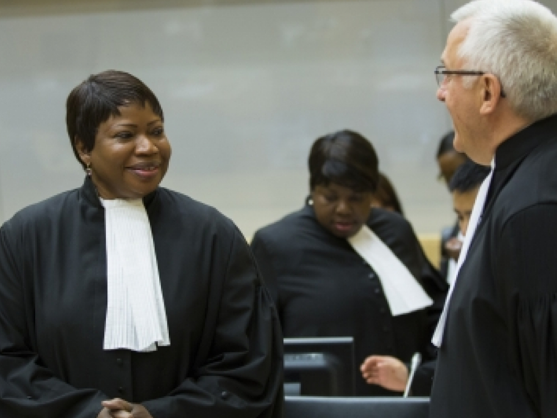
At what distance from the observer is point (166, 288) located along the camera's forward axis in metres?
2.46

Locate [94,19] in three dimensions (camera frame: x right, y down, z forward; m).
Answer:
(-1.35, -1.40, 7.06)

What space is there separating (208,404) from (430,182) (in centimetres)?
465

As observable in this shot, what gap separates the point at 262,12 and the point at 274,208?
1.42 meters

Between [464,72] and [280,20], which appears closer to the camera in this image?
[464,72]

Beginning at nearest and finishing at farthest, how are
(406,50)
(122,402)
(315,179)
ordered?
1. (122,402)
2. (315,179)
3. (406,50)

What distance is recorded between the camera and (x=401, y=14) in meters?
6.69

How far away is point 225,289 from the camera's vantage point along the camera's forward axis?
97.5 inches

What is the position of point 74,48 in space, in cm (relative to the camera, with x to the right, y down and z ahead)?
(-151, -119, 710)

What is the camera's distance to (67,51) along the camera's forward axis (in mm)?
7116

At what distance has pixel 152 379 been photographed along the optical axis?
2.41 m

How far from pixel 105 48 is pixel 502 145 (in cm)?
549

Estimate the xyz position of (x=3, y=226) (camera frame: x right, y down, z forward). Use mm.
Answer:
(-720, 46, 2519)

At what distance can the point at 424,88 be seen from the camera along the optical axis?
6724 mm

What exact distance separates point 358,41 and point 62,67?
2.22 m

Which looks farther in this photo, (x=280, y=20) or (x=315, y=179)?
(x=280, y=20)

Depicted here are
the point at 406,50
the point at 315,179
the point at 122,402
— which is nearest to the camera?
the point at 122,402

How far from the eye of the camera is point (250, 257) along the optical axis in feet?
8.42

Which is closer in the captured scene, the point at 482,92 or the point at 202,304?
the point at 482,92

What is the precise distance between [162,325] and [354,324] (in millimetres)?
1287

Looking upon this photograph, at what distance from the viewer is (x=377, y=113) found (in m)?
6.78

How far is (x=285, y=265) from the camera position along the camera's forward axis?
3.66 metres

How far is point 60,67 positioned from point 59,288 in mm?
4984
